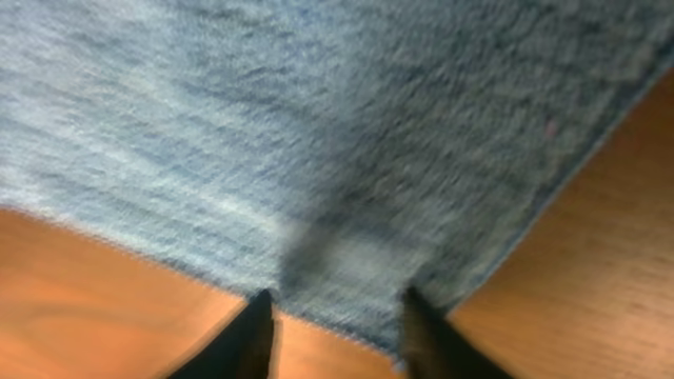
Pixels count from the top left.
[request] How big is the sideways gap from the hand to the blue cloth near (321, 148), and which way? Measure in millimetres. A rough figure will do.
[reply] left by 3
[request] you need to point at the blue cloth - up or down in your camera picture?
[reply] up
